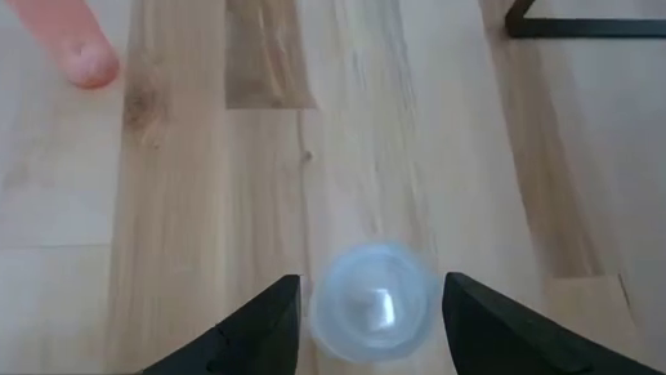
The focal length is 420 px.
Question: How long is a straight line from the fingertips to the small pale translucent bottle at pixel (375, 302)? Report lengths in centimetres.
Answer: 0.7 cm

